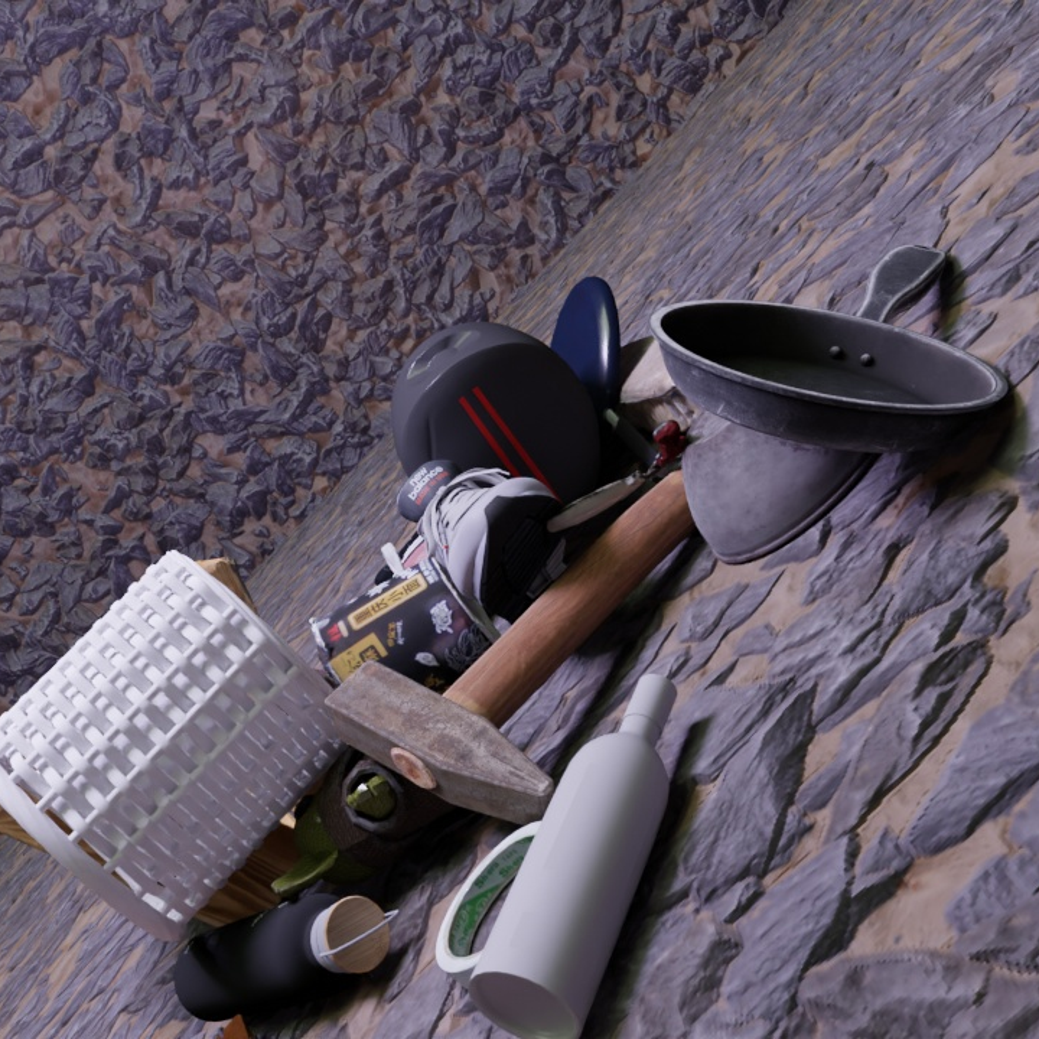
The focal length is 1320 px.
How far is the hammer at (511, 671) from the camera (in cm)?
83.3
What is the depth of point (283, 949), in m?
0.802
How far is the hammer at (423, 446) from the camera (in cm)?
141.3
